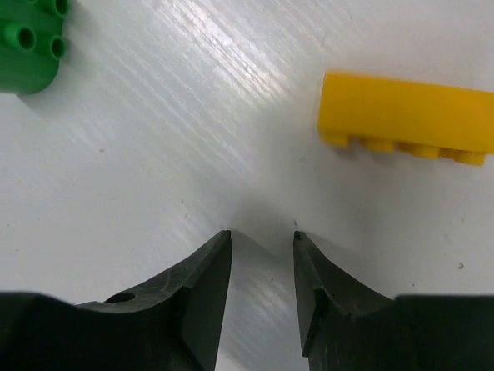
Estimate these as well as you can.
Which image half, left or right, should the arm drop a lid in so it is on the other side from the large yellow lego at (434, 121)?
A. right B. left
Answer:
B.
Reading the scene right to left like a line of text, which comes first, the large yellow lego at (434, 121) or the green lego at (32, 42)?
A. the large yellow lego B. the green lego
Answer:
A.
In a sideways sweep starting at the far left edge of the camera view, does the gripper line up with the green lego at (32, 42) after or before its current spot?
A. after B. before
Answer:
B.
